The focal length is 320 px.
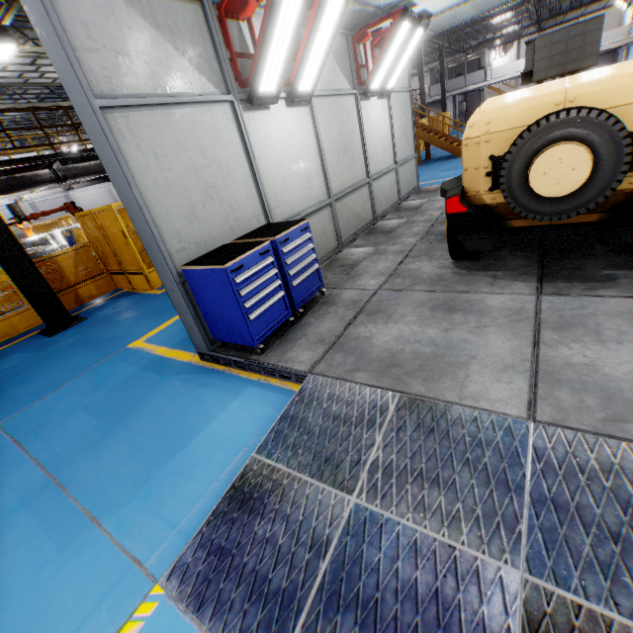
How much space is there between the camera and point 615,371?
98.7 inches

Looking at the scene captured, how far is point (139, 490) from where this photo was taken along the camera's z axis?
286cm

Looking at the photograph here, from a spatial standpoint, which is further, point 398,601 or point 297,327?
point 297,327

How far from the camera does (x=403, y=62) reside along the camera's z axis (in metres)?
7.66

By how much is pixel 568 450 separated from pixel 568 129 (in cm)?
279

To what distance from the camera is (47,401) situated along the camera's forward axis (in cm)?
465

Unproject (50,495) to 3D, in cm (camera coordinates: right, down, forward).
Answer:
(-256, 172, 305)

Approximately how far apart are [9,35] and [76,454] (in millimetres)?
15209

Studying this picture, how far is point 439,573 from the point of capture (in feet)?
5.79

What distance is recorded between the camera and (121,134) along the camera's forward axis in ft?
10.8

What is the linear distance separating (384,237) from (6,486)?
6957mm

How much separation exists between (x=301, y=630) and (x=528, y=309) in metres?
3.49

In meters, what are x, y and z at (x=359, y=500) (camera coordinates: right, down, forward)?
(0.30, 1.28, 2.20)

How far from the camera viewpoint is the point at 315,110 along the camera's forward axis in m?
5.89

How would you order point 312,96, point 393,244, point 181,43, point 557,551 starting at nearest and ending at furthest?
1. point 557,551
2. point 181,43
3. point 312,96
4. point 393,244

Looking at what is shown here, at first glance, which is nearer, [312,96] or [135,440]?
[135,440]

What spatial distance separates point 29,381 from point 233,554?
543 centimetres

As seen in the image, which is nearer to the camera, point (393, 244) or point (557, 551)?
point (557, 551)

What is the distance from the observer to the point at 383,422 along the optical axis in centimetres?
266

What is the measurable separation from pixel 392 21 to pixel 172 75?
593 cm

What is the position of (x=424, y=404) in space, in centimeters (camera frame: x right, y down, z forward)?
(92, 74, 269)

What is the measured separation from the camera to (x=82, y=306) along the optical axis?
8.80m

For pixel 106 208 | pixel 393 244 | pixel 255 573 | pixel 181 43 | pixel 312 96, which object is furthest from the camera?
pixel 106 208
